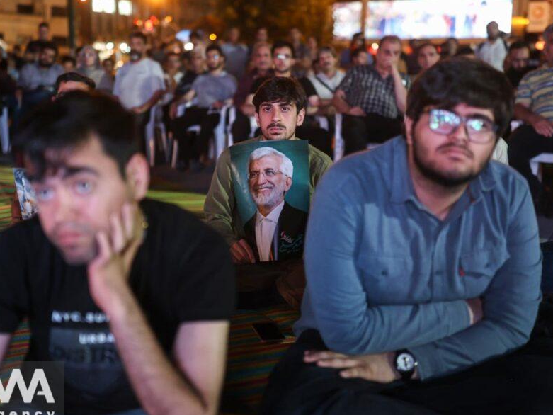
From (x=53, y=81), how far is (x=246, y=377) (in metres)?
8.89

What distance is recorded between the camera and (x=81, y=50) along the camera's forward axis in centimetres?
1044

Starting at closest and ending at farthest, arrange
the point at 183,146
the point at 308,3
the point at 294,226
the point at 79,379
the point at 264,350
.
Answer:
the point at 79,379 < the point at 264,350 < the point at 294,226 < the point at 183,146 < the point at 308,3

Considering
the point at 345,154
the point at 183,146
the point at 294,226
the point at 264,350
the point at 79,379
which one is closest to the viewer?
the point at 79,379

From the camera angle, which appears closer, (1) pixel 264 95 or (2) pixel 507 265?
(2) pixel 507 265

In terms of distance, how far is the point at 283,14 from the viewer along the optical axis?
29.1 m

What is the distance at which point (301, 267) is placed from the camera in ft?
12.1

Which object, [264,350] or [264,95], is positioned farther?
[264,95]

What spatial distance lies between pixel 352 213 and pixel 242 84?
7.24m

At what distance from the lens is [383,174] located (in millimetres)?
2234

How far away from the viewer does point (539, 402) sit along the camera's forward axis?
7.68 feet

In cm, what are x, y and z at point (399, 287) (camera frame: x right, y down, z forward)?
(37, 24, 226)

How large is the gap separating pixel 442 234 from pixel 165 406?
1.05 meters

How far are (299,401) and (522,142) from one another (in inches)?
203

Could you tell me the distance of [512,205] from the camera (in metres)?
2.30

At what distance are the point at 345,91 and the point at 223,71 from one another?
2487 mm

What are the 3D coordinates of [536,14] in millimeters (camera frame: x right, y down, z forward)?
(8480, -6305, 24599)

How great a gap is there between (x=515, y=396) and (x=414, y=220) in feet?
2.14

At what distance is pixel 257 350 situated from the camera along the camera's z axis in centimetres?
330

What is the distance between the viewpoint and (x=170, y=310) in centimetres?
169

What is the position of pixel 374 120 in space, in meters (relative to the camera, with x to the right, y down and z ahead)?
(1.01, -0.90, 7.77)

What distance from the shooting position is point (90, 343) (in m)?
1.66

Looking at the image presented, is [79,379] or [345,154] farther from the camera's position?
[345,154]
